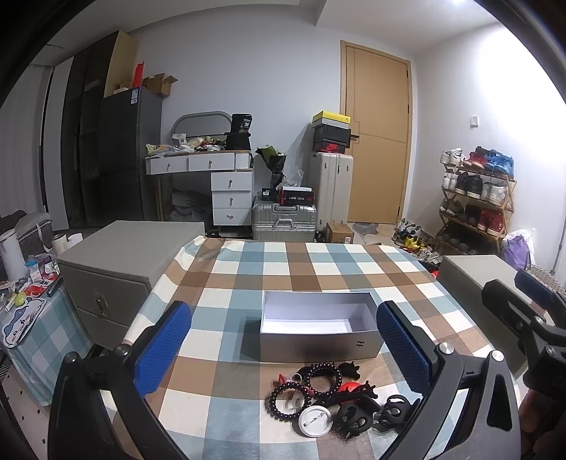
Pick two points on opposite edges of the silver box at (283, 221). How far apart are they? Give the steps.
Real span ≈ 47.1 cm
Endpoints: (252, 220), (316, 223)
Span in the image = sqrt((316 - 252)^2 + (223 - 220)^2) = 64 px
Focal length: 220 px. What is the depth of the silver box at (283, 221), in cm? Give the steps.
Distance = focal length * real span / span in the image = 220 * 47.1 / 64 = 161.9 cm
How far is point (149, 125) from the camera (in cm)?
156.8
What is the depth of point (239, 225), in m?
1.859
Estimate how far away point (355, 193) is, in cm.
229.6
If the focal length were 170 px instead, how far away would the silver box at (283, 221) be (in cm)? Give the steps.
Distance = focal length * real span / span in the image = 170 * 47.1 / 64 = 125.1 cm
